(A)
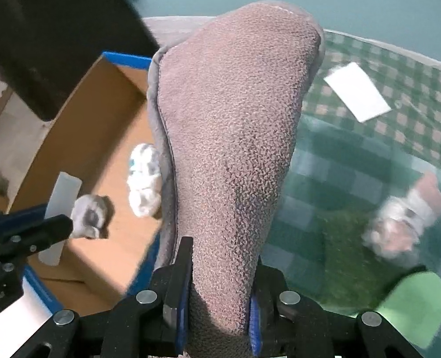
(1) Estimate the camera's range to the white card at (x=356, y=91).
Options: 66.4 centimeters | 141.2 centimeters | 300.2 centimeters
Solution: 66.4 centimeters
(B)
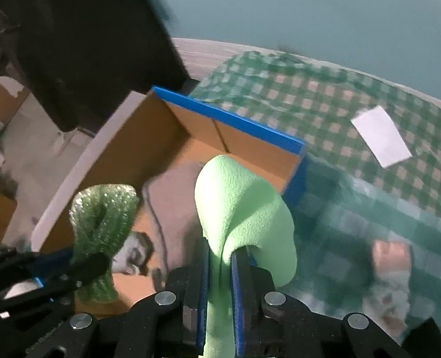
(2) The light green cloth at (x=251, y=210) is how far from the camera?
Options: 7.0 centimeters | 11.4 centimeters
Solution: 11.4 centimeters
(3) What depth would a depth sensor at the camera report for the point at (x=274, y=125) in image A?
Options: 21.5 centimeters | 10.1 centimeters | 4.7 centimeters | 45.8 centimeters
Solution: 10.1 centimeters
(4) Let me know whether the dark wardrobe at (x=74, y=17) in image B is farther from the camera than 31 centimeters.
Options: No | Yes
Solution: Yes
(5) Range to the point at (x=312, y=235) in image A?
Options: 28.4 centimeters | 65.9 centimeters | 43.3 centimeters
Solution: 28.4 centimeters
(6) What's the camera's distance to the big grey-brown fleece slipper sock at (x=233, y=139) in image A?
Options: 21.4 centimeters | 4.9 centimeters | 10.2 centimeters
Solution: 10.2 centimeters
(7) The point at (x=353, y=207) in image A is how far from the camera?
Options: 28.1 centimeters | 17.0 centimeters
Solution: 28.1 centimeters
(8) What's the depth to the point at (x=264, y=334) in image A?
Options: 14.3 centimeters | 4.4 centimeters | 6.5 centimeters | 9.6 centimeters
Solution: 6.5 centimeters
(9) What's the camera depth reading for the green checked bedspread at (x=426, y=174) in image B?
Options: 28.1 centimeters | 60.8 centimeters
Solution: 60.8 centimeters
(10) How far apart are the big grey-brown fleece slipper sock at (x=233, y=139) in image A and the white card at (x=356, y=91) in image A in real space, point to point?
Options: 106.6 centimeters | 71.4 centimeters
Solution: 71.4 centimeters
